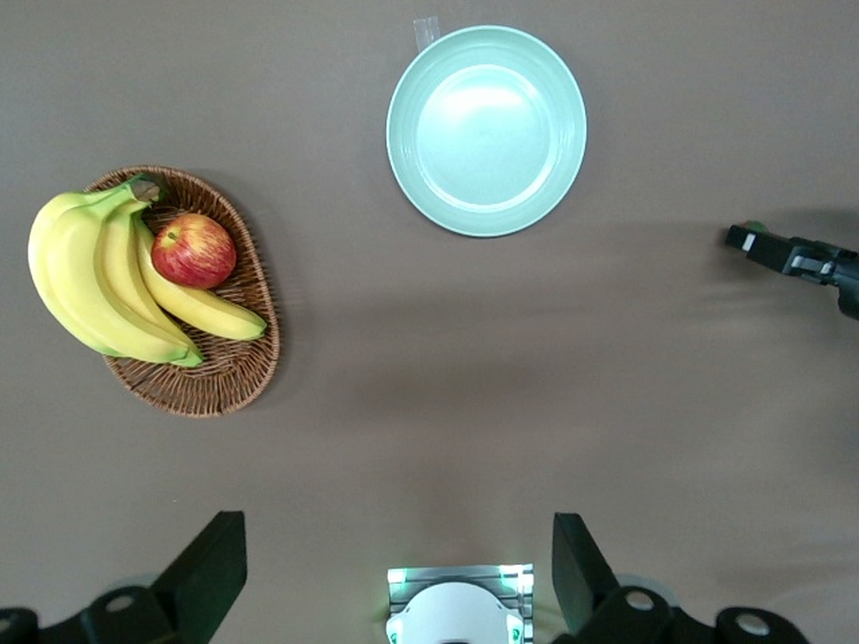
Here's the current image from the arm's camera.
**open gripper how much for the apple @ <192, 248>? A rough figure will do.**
About 7 centimeters across.

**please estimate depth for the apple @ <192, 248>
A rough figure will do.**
Somewhere near 50 centimeters.

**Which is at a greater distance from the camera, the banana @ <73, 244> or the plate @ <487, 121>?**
The plate is the more distant one.

